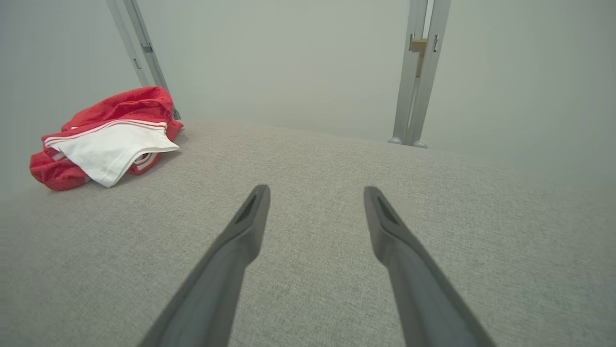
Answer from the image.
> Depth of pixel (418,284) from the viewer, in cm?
Roughly 6.6 cm
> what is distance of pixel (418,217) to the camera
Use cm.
Roughly 24.3 cm
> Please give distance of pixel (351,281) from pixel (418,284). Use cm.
Roughly 13.8 cm
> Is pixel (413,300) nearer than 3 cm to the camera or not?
No
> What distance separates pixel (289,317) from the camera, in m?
Roughly 0.175 m
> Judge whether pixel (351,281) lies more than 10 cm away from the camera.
Yes
